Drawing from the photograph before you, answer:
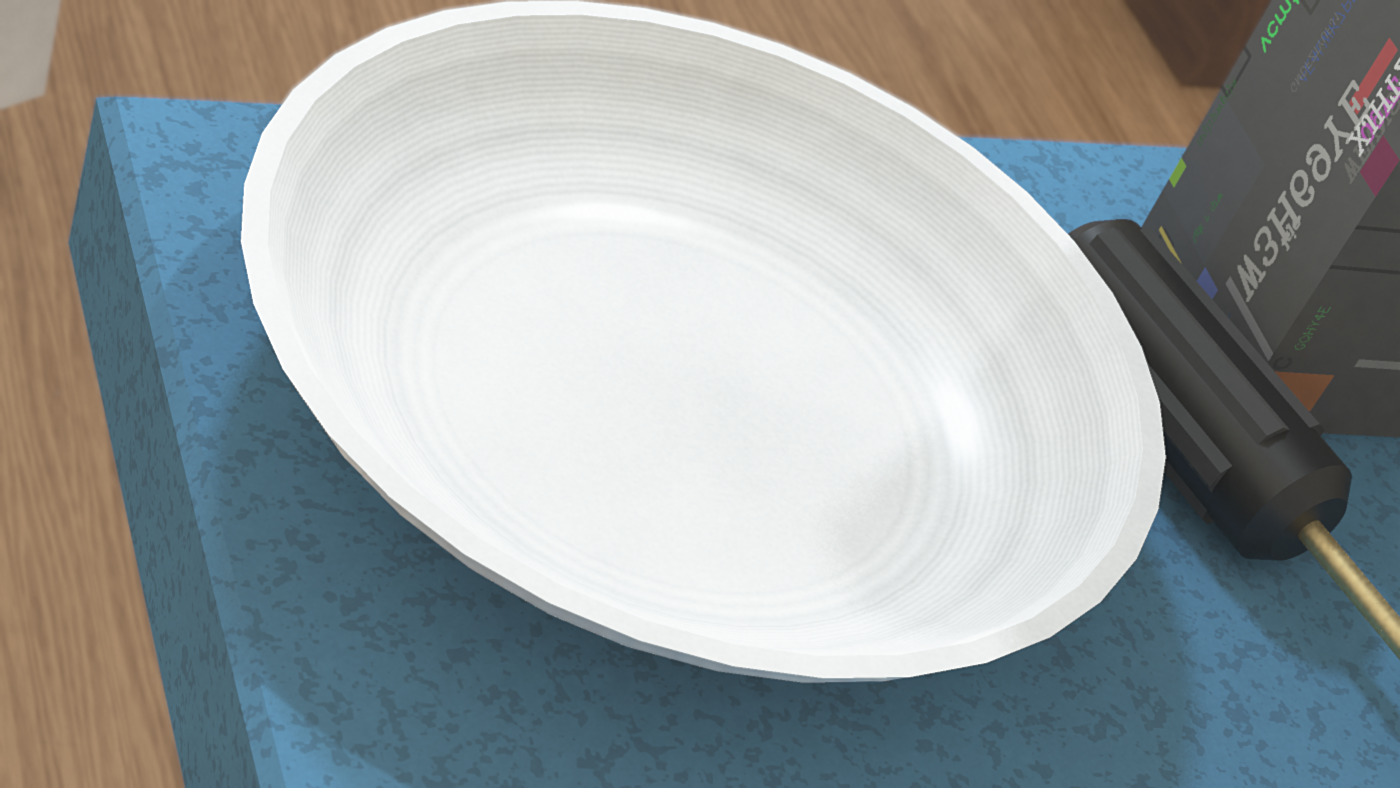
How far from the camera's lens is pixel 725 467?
0.30 m

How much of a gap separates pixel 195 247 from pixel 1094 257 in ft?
0.40

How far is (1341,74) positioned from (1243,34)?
146.0 centimetres

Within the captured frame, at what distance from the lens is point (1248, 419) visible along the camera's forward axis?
317 mm

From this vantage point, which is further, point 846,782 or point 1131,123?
point 1131,123

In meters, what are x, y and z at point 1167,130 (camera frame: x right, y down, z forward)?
(0.328, -0.185, 1.710)

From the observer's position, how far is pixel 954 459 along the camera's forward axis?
1.024ft

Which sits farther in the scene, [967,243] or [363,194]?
[967,243]

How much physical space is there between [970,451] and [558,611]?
0.262ft

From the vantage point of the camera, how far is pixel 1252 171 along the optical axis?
340mm

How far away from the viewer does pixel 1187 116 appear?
68.18 inches

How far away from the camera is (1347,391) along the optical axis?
34.4 centimetres

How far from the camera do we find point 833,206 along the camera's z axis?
1.097ft

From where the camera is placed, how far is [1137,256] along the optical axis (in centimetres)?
33.3

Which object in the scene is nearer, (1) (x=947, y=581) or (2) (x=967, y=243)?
(1) (x=947, y=581)

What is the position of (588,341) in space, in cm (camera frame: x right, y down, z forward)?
(-1.4, -0.7, 30.8)

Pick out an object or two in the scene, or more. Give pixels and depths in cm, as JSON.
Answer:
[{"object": "bowl", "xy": [701, 342], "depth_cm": 31.5}]

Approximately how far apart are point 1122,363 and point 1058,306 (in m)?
0.01
